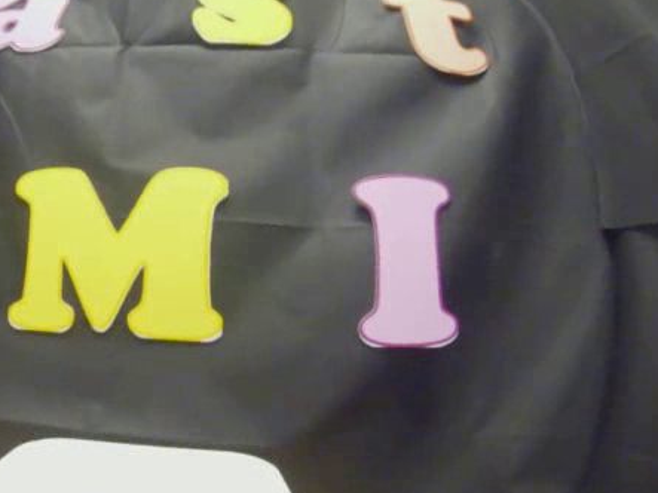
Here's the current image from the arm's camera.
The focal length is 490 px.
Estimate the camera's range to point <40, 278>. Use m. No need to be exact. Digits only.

0.65

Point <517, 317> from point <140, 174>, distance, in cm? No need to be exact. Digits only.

69

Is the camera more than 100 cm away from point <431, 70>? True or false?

False

